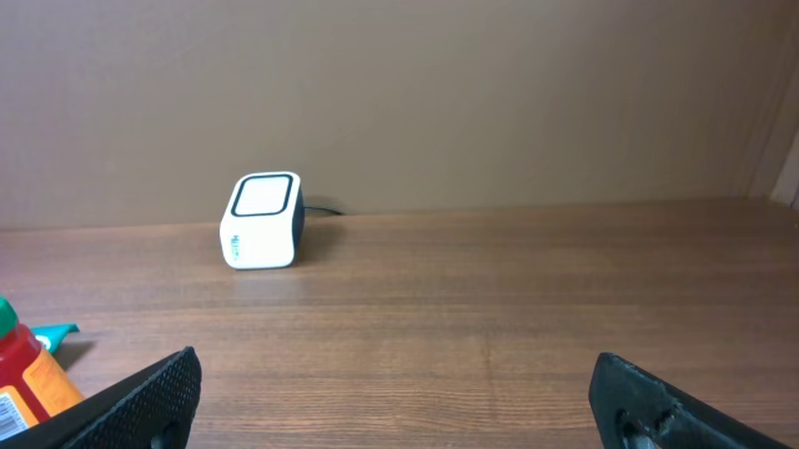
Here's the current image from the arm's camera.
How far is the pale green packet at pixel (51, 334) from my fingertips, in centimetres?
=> approx. 43.2 centimetres
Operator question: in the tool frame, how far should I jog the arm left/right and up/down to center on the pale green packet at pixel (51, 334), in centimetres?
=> 32.3 centimetres left and 18.0 centimetres down
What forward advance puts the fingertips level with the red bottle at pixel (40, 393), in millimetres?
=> approx. 72 millimetres
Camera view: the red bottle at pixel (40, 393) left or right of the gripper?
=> left
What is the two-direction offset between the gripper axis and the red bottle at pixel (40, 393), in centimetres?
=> 17.6 centimetres left and 8.8 centimetres down
